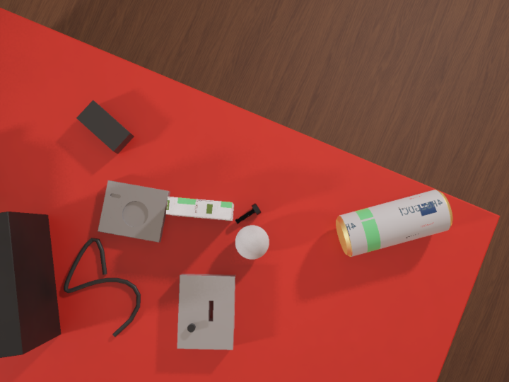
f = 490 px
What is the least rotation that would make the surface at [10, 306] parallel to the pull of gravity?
90°.
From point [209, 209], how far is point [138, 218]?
11 cm.
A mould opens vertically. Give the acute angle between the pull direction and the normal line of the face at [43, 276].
90°.
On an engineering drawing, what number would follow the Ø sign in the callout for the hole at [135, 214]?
3 cm.
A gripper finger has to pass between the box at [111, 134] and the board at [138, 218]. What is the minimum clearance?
4 cm.
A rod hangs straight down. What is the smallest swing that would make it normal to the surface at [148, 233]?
0°.
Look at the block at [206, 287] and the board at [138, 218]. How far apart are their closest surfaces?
5 cm.
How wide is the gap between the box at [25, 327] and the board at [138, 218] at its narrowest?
7 cm.
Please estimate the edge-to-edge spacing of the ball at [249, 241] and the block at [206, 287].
3 cm.
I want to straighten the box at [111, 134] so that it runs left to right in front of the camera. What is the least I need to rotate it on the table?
42°.
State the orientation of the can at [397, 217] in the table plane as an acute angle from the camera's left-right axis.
15°.
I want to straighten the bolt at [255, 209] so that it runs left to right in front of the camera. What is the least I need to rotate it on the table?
33°.
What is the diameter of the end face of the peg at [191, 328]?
1 cm.
